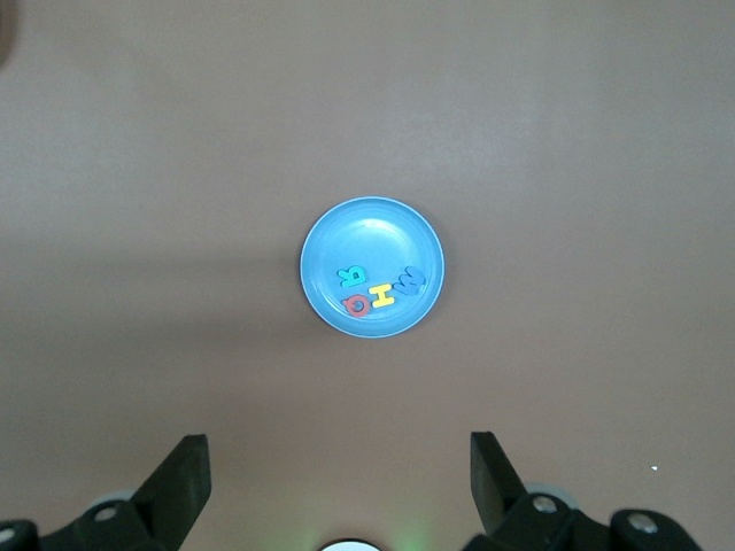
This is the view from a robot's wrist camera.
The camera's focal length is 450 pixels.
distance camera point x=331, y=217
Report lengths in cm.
60.6 cm.
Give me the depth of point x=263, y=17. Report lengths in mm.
576 mm.
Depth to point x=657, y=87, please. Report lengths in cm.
58.8 cm.
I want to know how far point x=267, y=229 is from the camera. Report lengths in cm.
62.6 cm.
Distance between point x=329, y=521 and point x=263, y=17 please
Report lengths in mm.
750 mm.
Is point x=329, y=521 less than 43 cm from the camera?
No.
